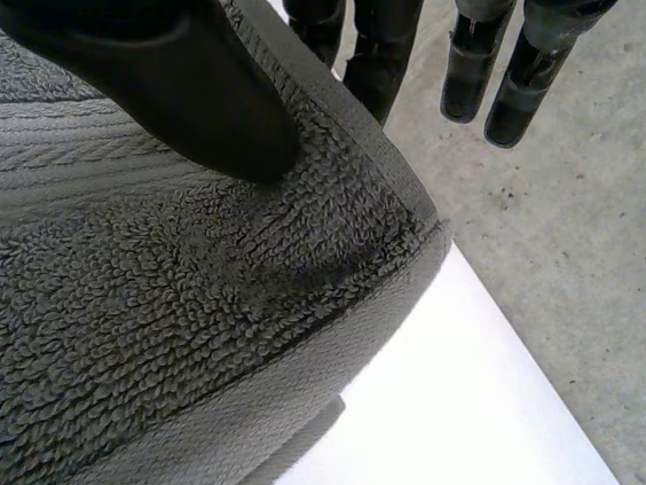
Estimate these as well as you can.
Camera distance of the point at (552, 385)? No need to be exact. 45 cm
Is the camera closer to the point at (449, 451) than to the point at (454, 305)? yep
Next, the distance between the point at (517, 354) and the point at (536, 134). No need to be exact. 22 cm
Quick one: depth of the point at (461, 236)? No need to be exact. 50 cm
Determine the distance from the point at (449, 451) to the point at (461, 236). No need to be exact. 28 cm
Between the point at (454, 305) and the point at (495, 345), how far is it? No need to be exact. 6 cm
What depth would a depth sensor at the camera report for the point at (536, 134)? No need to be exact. 46 cm
